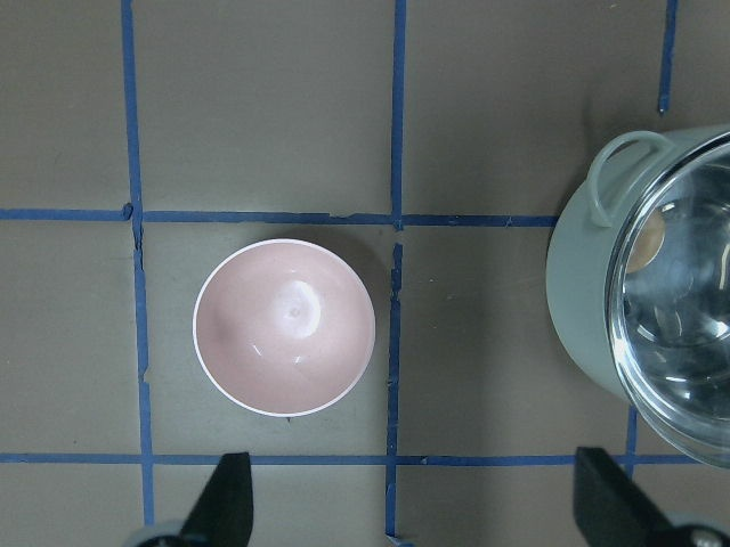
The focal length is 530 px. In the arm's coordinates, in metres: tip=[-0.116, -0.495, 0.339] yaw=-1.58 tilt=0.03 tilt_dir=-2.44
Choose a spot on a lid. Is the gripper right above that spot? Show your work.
Lid: at (667, 310)
Where the gripper would land: (373, 289)
Error right in the picture: about 0.261 m
Error up in the picture: about -0.016 m
Picture right, in the arm's axes = (cos(yaw), sin(yaw)) = (cos(-1.58), sin(-1.58)) = (-0.009, -1.000)
Picture up, in the arm's axes = (-sin(yaw), cos(yaw)) = (1.000, -0.009)
Move = error right * picture right + error up * picture up = 0.261 * (-0.009, -1.000) + (-0.016) * (1.000, -0.009) = (-0.018, -0.261) m
Target = tip + move = (-0.116, -0.495) + (-0.018, -0.261) = (-0.134, -0.756) m
Distance to move = sqrt((-0.018)^2 + (-0.261)^2) = 0.262 m
Lined up (within 0.02 m)? 0.262 >= 0.02, so no
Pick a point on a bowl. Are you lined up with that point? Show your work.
Bowl: at (285, 316)
Where the gripper would land: (373, 289)
Error right in the picture: about -0.083 m
Error up in the picture: about -0.023 m
Picture right, in the arm's axes = (cos(yaw), sin(yaw)) = (cos(-1.58), sin(-1.58)) = (-0.009, -1.000)
Picture up, in the arm's axes = (-sin(yaw), cos(yaw)) = (1.000, -0.009)
Move = error right * picture right + error up * picture up = -0.083 * (-0.009, -1.000) + (-0.023) * (1.000, -0.009) = (-0.022, 0.083) m
Target = tip + move = (-0.116, -0.495) + (-0.022, 0.083) = (-0.138, -0.412) m
Distance to move = sqrt((-0.022)^2 + 0.083^2) = 0.086 m
Lined up (within 0.02 m)? 0.086 >= 0.02, so no
